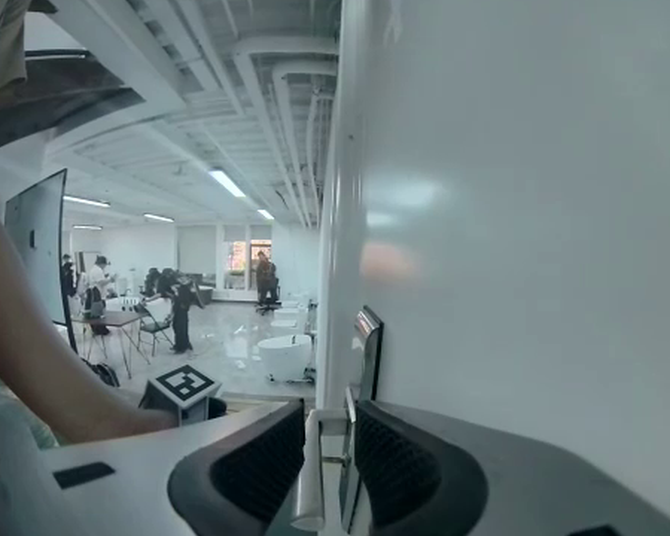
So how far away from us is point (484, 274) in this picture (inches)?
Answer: 2.8
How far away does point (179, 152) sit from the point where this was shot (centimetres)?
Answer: 213.9
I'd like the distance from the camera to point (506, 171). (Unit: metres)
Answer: 0.059
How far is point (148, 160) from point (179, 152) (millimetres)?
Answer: 652
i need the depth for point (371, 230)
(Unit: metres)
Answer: 0.240
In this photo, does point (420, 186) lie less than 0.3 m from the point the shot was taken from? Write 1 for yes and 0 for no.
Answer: 1
